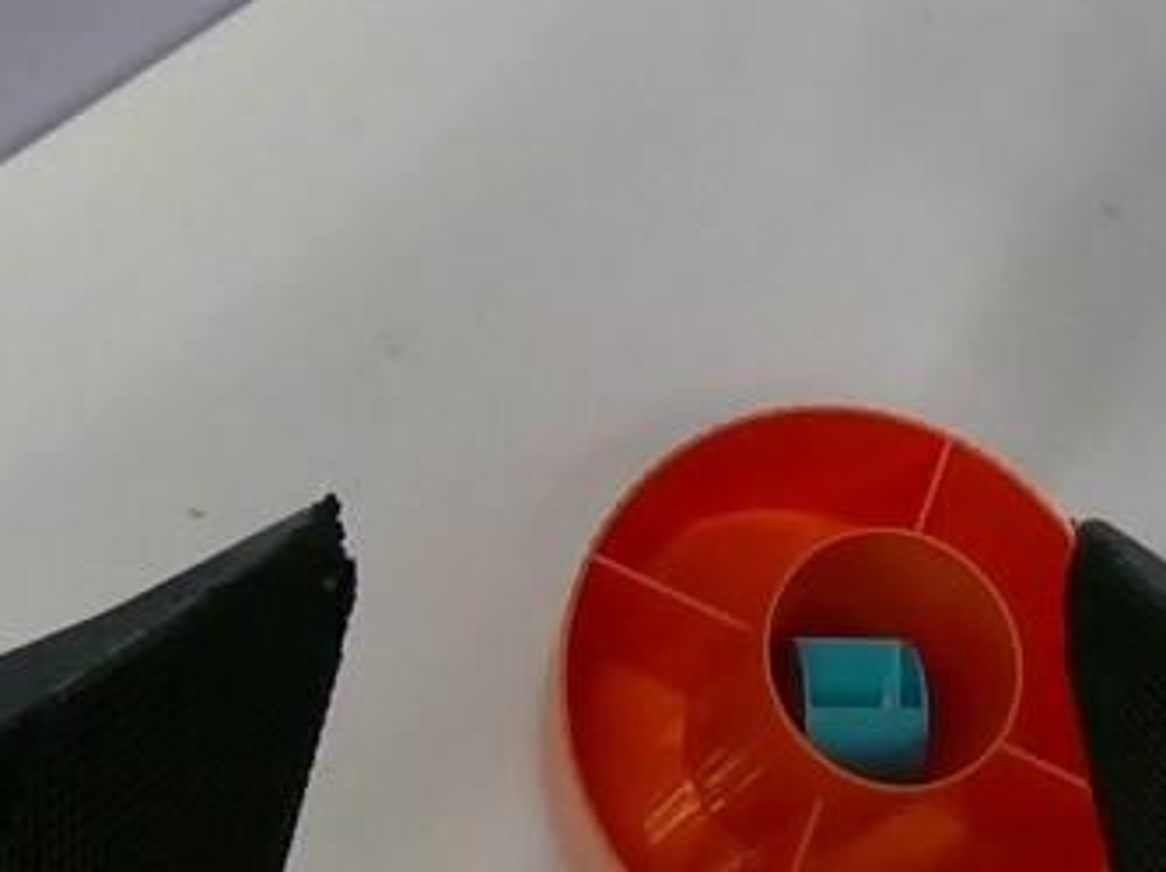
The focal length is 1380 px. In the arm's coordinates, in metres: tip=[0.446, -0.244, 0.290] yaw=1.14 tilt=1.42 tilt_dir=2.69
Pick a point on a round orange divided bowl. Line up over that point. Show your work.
Round orange divided bowl: at (667, 639)
Spot straight below the gripper: (604, 867)
Error right in the picture ≈ 0.013 m
Error up in the picture ≈ 0.060 m
Picture right, in the arm's axes = (cos(yaw), sin(yaw)) = (cos(1.14), sin(1.14)) = (0.418, 0.909)
Picture up, in the arm's axes = (-sin(yaw), cos(yaw)) = (-0.909, 0.418)
Move = error right * picture right + error up * picture up = 0.013 * (0.418, 0.909) + 0.060 * (-0.909, 0.418) = (-0.049, 0.037) m
Goal = tip + move = (0.446, -0.244) + (-0.049, 0.037) = (0.397, -0.207) m
Length of the move = sqrt((-0.049)^2 + 0.037^2) = 0.061 m
Lined up before the move (within 0.02 m)? 0.061 >= 0.02, so no
